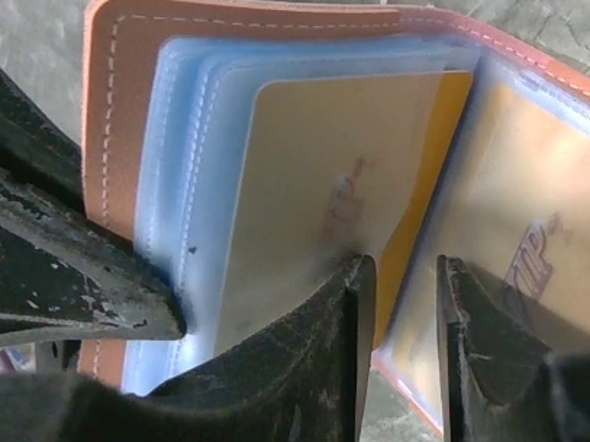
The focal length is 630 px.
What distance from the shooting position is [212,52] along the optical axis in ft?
0.347

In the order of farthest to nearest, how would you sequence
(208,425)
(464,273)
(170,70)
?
(464,273), (170,70), (208,425)

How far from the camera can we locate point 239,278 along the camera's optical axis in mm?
131

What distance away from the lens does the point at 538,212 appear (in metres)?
0.132

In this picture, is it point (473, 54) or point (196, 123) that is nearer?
point (196, 123)

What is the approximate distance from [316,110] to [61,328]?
2.69 inches

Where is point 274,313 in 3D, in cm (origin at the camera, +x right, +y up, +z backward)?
(-0.4, -2.0, -14.4)

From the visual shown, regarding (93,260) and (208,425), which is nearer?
(208,425)

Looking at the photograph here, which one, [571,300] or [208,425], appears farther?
[571,300]

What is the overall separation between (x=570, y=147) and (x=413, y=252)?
0.055m

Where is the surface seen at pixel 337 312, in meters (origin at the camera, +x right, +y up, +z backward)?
(0.008, -0.016, -0.111)

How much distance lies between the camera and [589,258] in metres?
0.125

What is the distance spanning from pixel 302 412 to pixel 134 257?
6.0 centimetres

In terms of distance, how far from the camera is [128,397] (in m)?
0.044

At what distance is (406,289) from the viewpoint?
6.73 inches

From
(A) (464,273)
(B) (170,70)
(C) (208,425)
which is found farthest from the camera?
(A) (464,273)

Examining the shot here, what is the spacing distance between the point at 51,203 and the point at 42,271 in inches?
0.56

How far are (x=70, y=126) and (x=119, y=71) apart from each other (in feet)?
0.774

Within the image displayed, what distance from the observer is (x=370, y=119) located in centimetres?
12.8

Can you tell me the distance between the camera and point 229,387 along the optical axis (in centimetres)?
8.0

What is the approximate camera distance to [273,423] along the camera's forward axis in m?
0.065

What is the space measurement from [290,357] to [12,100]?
8.2 centimetres

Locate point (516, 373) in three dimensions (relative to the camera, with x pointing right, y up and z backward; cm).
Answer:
(2.8, -1.9, -7.6)
